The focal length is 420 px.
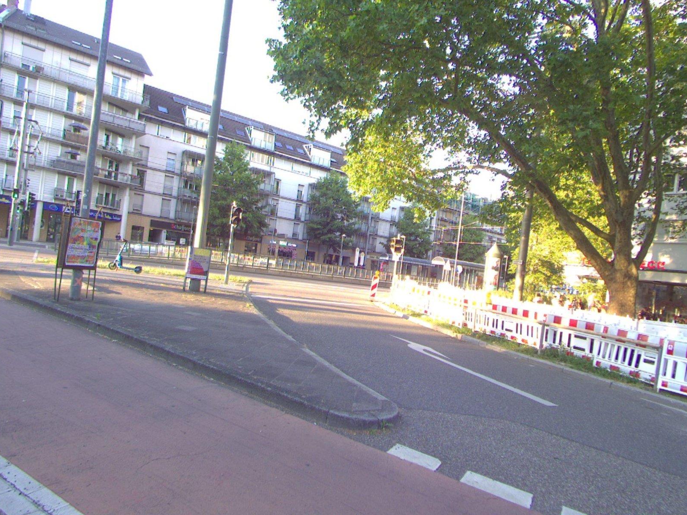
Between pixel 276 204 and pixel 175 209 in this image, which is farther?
pixel 276 204

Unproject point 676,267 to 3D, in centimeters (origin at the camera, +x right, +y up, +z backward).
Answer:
(1880, -57, -2382)

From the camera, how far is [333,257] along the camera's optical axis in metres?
69.1

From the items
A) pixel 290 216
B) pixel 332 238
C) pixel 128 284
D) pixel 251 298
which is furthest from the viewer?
pixel 290 216

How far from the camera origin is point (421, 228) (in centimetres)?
6931

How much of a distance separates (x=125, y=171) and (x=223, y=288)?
3981cm

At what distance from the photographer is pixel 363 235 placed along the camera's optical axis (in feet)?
229

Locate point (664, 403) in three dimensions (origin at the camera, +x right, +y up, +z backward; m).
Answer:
(5.53, -2.42, -7.19)

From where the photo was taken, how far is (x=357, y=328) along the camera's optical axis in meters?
10.7

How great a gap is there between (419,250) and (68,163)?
4713 centimetres

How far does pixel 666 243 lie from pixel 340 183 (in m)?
48.0

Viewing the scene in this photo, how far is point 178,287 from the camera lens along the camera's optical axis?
1310 cm

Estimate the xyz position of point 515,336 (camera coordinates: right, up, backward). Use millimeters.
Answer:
(4633, -2053, -11345)

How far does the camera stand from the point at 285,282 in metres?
27.3

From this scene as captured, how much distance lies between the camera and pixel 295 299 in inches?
639

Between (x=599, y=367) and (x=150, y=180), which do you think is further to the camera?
(x=150, y=180)

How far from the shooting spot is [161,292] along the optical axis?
11.5 meters

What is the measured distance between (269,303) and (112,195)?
41613 mm

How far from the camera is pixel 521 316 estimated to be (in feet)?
36.8

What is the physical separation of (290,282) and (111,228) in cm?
3208

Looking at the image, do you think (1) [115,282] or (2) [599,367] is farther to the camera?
(1) [115,282]

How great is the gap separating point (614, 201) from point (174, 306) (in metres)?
16.5

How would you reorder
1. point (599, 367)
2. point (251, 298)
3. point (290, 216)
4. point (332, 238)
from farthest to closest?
point (290, 216) > point (332, 238) > point (251, 298) > point (599, 367)
